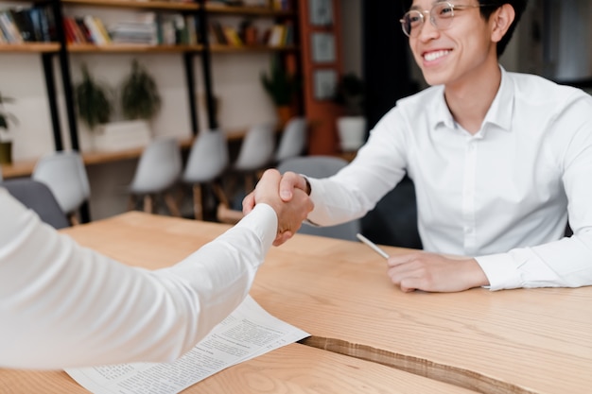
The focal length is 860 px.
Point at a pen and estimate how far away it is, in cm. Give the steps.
Location: (372, 246)
Opposite edges: (356, 233), (388, 257)
Apparent size = sqrt((388 - 356)^2 + (257 - 233)^2) = 40 px
True size: about 9.7 cm
Depth = focal length * true size / apparent size = 860 * 9.7 / 40 = 208.6 cm
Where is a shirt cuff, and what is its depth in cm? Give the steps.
Location: (500, 271)
Opposite edges: (479, 256), (521, 286)
Apparent size = sqrt((521 - 479)^2 + (286 - 256)^2) = 52 px
True size: about 11.7 cm
Depth = focal length * true size / apparent size = 860 * 11.7 / 52 = 193.5 cm
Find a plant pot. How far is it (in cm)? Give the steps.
Location: (122, 135)
Opposite edges: (93, 140), (149, 131)
Apparent size = sqrt((149 - 93)^2 + (140 - 131)^2) = 57 px
True size: about 29.3 cm
Depth = focal length * true size / apparent size = 860 * 29.3 / 57 = 442.1 cm
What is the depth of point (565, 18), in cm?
428.9
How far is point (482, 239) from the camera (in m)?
2.288
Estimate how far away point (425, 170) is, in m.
2.330
